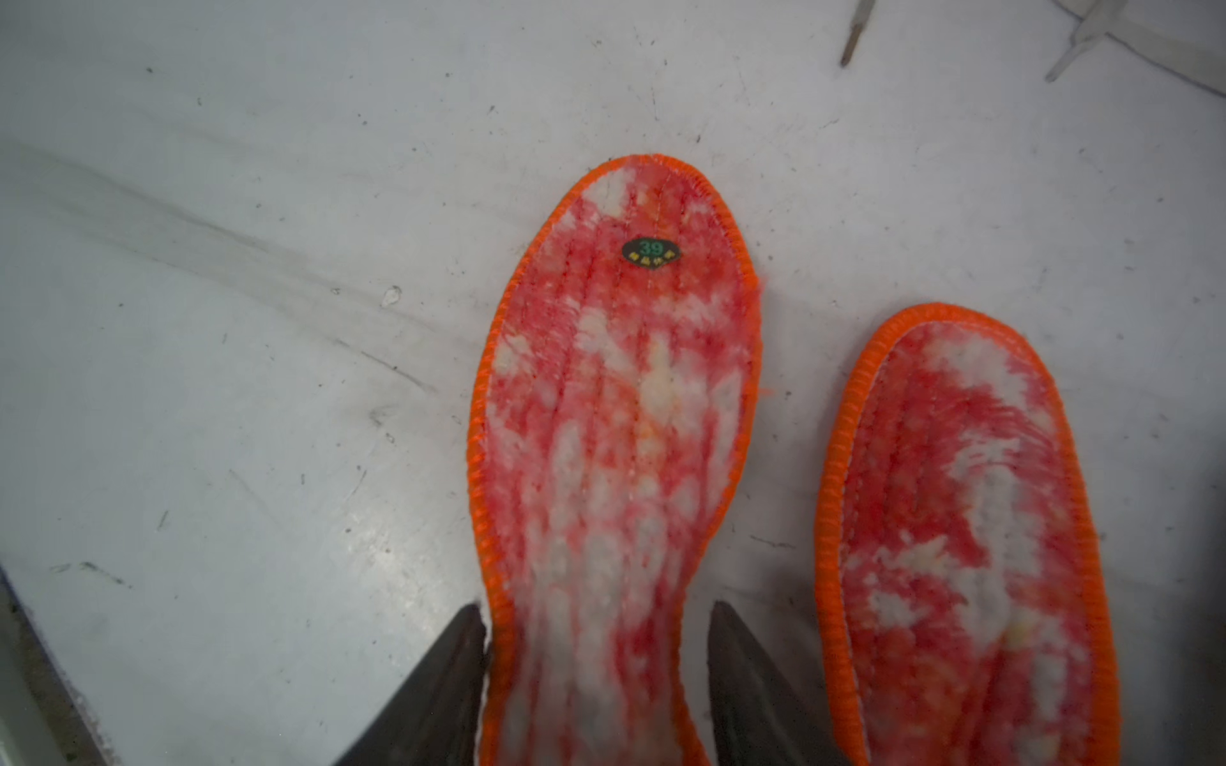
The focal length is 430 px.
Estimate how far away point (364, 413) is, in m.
0.138
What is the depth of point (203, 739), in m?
0.117
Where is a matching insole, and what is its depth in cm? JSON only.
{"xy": [961, 517], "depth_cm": 11.6}
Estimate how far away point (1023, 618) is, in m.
0.108
